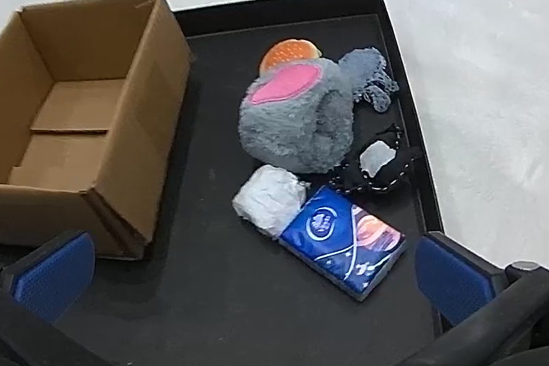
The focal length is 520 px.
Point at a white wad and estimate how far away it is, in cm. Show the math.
Position in the image: (270, 197)
Edge pixels: (251, 223), (291, 173)
Size in pixels = √((291 - 251)² + (223 - 173)²) = 64 px
Actual size ≈ 4.6 cm
Distance = focal length · actual size / size in pixels = 520 · 4.6 / 64 = 37.4 cm
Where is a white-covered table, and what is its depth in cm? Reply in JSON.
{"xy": [517, 14], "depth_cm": 48.3}
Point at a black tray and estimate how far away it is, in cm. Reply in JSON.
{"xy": [241, 311], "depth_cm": 33.9}
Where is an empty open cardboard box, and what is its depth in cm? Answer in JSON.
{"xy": [69, 132], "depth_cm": 46.6}
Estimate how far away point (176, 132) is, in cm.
45.7
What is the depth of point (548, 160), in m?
0.367
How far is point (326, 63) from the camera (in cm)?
37.6
